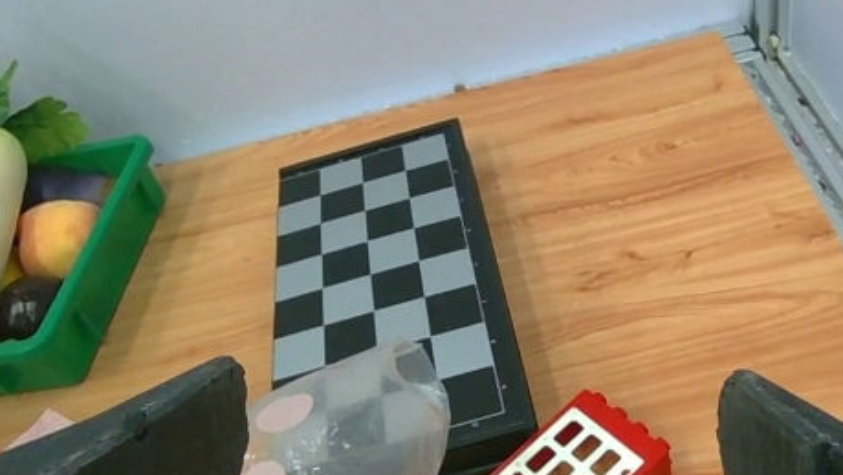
gripper advance to level with the chessboard seen at (385, 259) = 29.1 cm
the chessboard seen at (385, 259) left-right offset = 8.4 cm left
